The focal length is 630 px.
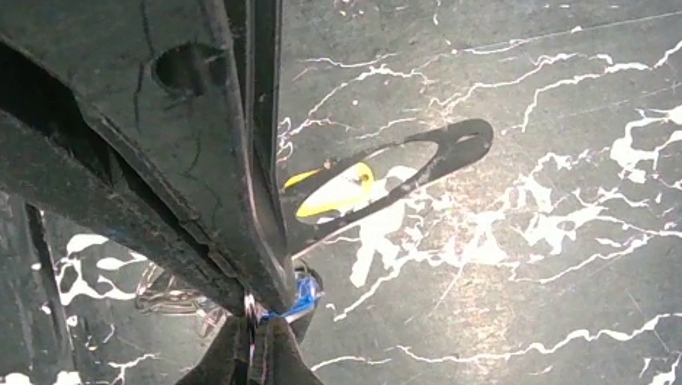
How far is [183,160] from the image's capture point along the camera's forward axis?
86mm

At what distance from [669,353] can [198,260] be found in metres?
0.306

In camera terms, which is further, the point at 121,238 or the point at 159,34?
the point at 121,238

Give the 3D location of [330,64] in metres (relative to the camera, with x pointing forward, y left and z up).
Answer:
(0.332, 0.006, 0.065)

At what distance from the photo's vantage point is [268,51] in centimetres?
13.1

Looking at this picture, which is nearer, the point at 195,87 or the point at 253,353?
the point at 195,87

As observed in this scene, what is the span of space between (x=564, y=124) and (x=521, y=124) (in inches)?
0.83

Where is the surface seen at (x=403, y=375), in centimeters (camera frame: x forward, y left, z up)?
(34.3, -3.4, -10.1)

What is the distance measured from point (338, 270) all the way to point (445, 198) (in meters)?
0.068

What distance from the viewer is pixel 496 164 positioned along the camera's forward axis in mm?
332

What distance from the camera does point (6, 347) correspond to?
1.167 ft

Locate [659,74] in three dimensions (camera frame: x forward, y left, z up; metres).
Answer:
(0.325, -0.154, 0.056)

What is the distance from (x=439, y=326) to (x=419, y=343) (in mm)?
15

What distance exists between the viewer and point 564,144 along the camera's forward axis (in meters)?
0.329

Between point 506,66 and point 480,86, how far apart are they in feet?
0.051

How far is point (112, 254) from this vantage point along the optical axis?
34.6 centimetres

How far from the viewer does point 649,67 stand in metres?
0.325

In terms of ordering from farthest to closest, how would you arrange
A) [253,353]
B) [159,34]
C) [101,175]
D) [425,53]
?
[425,53] > [253,353] > [101,175] > [159,34]

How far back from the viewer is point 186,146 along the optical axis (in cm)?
8.4

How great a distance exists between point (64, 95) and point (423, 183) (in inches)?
10.57

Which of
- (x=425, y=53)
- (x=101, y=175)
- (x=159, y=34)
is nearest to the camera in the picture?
(x=159, y=34)

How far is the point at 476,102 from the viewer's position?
33.0 cm

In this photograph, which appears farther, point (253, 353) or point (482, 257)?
point (482, 257)
